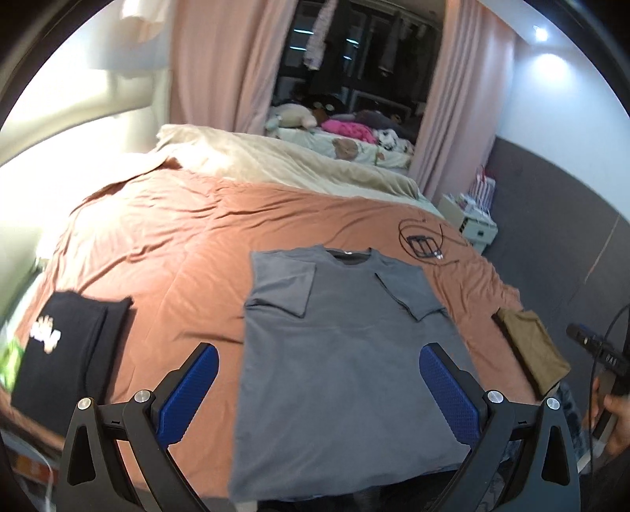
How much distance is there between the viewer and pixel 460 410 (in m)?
0.064

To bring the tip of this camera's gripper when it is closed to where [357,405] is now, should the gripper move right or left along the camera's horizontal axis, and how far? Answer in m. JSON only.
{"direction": "right", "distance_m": 0.075}

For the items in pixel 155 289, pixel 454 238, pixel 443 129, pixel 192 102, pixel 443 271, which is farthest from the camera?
pixel 443 129

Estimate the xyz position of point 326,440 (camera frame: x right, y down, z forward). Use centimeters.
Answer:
(1.6, 28.2, 33.8)

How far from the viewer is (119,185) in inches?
25.02

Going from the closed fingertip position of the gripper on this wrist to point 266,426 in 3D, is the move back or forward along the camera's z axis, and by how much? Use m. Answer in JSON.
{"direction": "forward", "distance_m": 0.206}

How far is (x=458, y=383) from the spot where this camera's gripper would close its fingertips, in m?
0.079

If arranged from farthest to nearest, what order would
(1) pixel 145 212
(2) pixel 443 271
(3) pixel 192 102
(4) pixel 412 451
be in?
(3) pixel 192 102 > (2) pixel 443 271 > (1) pixel 145 212 > (4) pixel 412 451

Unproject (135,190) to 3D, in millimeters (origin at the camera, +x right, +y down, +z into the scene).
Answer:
(-675, -307, 678)

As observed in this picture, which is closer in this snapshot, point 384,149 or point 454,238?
point 454,238

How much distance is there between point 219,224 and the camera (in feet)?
2.583

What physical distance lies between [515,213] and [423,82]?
4.516 feet

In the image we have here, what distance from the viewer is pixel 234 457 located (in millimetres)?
279

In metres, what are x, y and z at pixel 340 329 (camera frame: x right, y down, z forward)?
(0.054, 0.128, 0.544)

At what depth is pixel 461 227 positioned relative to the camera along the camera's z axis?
5.201 ft

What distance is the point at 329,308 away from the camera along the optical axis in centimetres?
58.8

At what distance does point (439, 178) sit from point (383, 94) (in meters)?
1.276

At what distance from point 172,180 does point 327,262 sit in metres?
0.742

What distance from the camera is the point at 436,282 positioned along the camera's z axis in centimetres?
77.6

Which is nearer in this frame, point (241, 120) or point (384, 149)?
point (241, 120)

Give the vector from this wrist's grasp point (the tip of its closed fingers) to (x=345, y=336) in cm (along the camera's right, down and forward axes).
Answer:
(6.4, 10.7, 39.7)

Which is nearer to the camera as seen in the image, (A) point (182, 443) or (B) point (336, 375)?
(A) point (182, 443)

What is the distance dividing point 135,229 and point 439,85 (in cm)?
200.6

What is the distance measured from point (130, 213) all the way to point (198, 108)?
1.164m

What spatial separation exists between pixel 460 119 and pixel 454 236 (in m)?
1.168

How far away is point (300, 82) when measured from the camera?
1893 mm

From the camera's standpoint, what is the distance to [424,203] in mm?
1377
